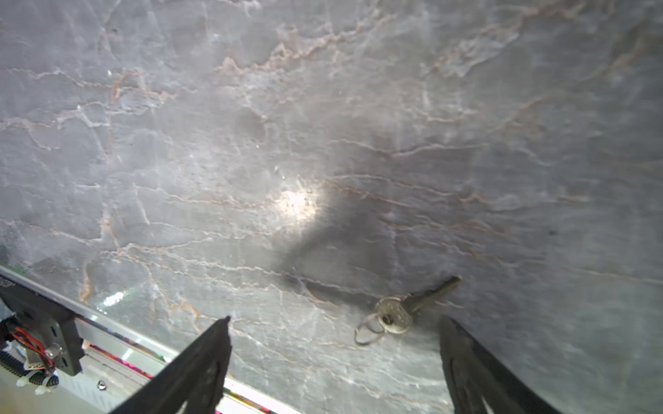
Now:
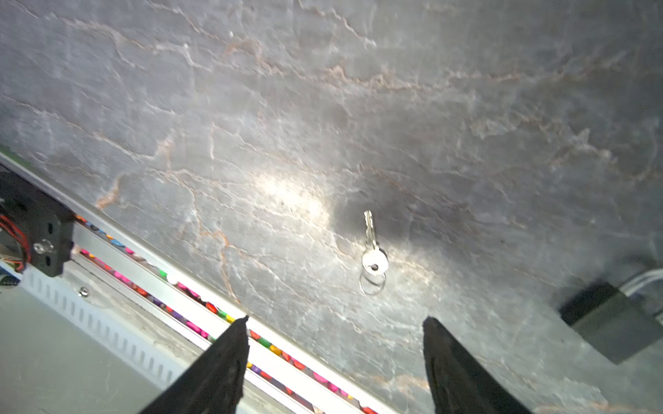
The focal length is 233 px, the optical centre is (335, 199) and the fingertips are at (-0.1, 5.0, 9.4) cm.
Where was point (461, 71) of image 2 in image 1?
out of view
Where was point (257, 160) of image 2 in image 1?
[188, 212]
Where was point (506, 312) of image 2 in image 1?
[594, 342]
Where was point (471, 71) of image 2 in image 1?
out of view
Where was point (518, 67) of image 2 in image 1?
out of view
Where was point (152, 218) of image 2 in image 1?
[125, 301]
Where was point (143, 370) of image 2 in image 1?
out of view
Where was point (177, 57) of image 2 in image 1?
[77, 123]
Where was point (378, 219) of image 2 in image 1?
[349, 246]
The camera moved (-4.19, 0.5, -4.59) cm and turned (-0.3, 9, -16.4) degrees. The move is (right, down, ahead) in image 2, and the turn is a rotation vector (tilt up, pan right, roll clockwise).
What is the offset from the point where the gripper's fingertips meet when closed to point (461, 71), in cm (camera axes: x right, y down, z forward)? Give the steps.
In image 1: out of view, so can't triangulate
Depth ~ 11.8 cm
Right of the camera ~ 6.4 cm
Down from the camera ~ -6.1 cm
From the fingertips = (right, down, depth) - fingertips = (6.4, -6.1, 11.8) - (-0.1, 5.0, 9.4) = (6.5, -11.1, 2.4) cm
Would closing now pinch that exact spot? no
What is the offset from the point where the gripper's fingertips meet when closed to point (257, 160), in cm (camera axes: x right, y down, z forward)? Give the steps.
In image 1: (188, 212)
Lens distortion: small
Without the rotation = (188, 212) rotated by (0.3, -9, 16.4) degrees = (134, 159)
Parallax in x = 134 - 257 = -123 px
Pixels from centre = 134 - 335 = -201 px
Depth = (focal length * move right - pixels from centre * move ahead) / parallax = (233 * (-4.19) - (-201) * (-4.59)) / (-123) = (-976.27 - 922.59) / (-123) = -1898.86 / (-123) = 15.4 cm
Right of the camera ~ -5.2 cm
Down from the camera ~ -2.4 cm
From the fingertips = (right, down, depth) - fingertips = (-5.2, -2.4, 15.4) - (-0.1, 5.0, 9.4) = (-5.1, -7.4, 6.0) cm
Would closing now pinch that exact spot? no
